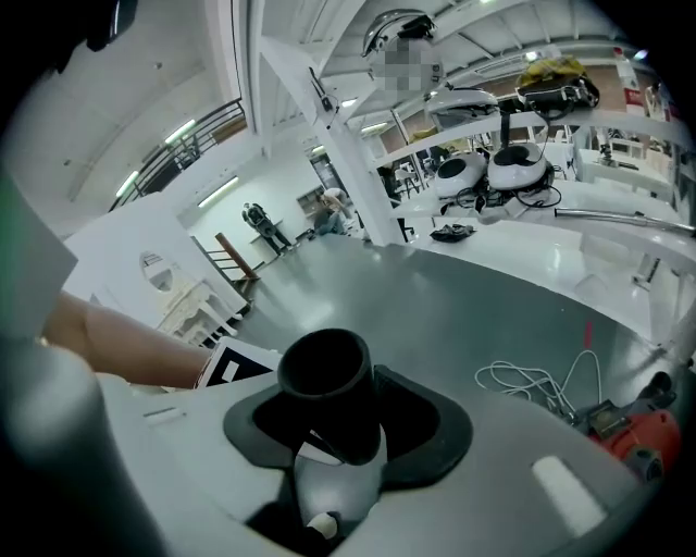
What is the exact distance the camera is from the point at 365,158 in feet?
3.818

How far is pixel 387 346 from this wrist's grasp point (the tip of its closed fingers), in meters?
0.747

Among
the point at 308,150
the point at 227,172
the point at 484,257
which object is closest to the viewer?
the point at 484,257

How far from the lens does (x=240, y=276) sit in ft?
10.935

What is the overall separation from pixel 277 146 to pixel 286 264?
142.97 inches

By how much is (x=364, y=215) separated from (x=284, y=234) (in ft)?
11.428

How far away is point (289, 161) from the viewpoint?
3916mm

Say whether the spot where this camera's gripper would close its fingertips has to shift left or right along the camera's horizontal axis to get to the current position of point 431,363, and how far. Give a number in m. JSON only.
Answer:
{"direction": "right", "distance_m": 0.355}

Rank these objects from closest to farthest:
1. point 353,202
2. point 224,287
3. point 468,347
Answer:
point 468,347 → point 353,202 → point 224,287

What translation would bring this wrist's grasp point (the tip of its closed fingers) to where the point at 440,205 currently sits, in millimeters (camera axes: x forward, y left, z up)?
(755, -570, 523)

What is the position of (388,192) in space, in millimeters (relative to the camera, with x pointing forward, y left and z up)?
(1717, -470, 1044)

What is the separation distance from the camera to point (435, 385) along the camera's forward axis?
529 millimetres

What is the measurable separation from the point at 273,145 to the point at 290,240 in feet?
8.891

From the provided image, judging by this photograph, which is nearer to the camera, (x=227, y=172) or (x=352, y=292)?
(x=352, y=292)

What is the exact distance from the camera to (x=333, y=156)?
3.927ft

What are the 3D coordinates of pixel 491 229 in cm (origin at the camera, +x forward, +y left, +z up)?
(116.7, -129.3, 48.6)

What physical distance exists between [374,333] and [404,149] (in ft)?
3.580

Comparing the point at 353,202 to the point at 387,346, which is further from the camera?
the point at 353,202

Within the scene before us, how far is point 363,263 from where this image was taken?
1.553 meters

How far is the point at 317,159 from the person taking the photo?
431.6 centimetres

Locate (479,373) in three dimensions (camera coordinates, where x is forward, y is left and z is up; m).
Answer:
(0.468, -0.489, -0.339)

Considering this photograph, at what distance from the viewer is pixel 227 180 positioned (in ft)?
10.671

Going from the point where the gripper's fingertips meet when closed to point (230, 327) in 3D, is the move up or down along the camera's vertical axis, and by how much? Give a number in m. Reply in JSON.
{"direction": "down", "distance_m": 0.496}

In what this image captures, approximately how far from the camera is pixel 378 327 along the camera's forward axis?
894mm

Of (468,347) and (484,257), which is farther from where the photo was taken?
(484,257)

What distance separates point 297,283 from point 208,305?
43.41 inches

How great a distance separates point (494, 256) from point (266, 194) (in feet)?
16.082
